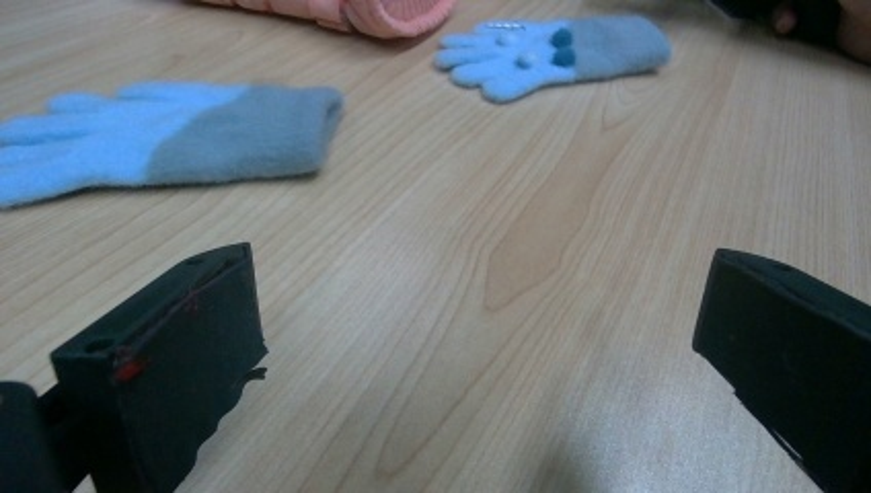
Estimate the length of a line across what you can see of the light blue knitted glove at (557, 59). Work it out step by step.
True size ≈ 13.4 cm
Endpoints: (436, 64), (668, 55)
Size in the image = √((668 - 436)² + (64 - 55)²) = 232 px
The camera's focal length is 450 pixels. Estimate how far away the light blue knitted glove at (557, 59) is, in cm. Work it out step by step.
Distance = focal length × true size / size in the image = 450 × 13.4 / 232 = 26.0 cm
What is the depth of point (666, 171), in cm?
20.0
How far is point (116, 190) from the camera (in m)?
0.172
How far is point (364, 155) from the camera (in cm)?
19.5
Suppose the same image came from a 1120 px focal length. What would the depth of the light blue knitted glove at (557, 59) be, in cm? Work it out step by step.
Distance = focal length × true size / size in the image = 1120 × 13.4 / 232 = 64.7 cm
